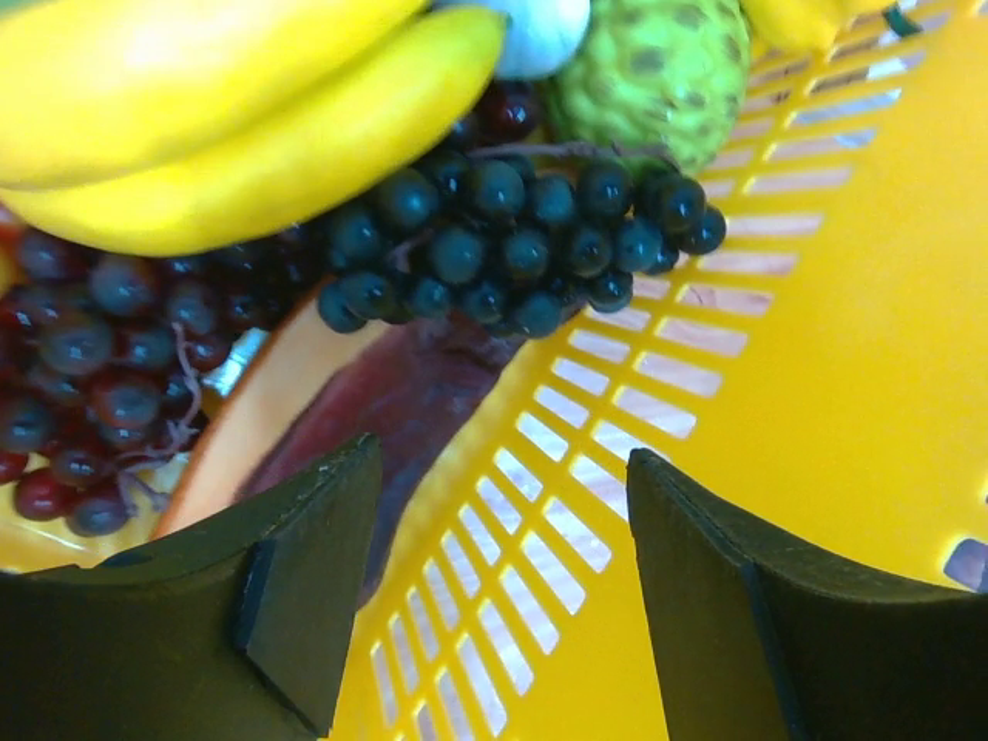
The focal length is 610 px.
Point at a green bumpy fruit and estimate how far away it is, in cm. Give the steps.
Position in the image: (656, 76)
Edges: (579, 52), (742, 95)
Size in pixels = √((742 - 579)² + (95 - 52)²) = 169 px
True size ≈ 5.7 cm
Depth = focal length × true size / size in pixels = 610 × 5.7 / 169 = 20.6 cm
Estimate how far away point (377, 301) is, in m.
0.188
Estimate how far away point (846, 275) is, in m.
0.169
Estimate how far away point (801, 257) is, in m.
0.184
